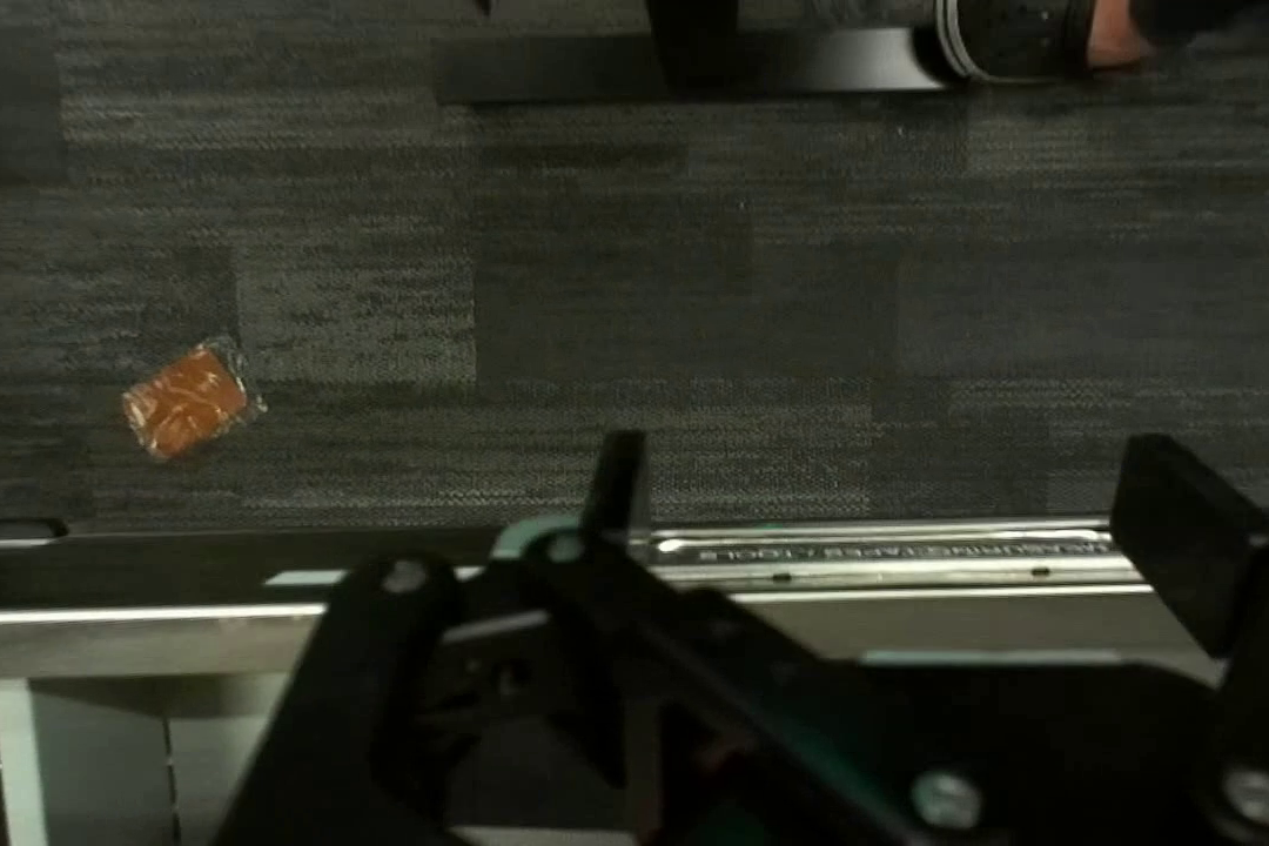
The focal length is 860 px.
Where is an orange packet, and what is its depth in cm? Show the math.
Pixel: (189, 400)
Edges: (134, 434), (241, 371)
Size in pixels = √((241 − 134)² + (434 − 371)²) = 124 px
Physical size ≈ 17.6 cm
Distance from the camera = focal length × physical size ÷ size in pixels = 860 × 17.6 ÷ 124 = 122.1 cm
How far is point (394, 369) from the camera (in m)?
1.19
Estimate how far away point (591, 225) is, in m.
1.18
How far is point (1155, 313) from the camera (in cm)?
117.2
